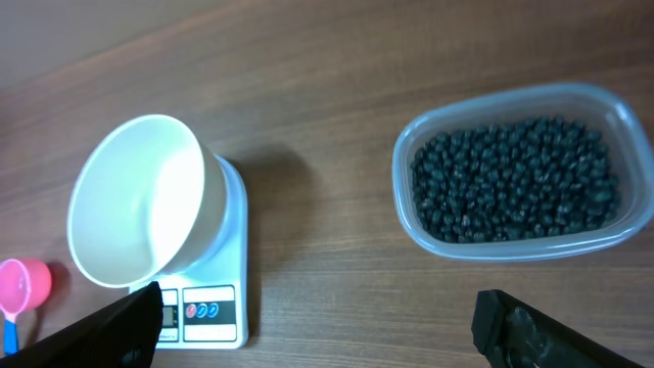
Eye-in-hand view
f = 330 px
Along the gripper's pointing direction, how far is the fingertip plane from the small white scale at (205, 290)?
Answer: Looks like 19.7cm.
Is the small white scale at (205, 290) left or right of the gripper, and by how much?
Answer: About 12.5cm left, I think.
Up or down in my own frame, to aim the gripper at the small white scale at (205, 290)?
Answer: The gripper should go down.
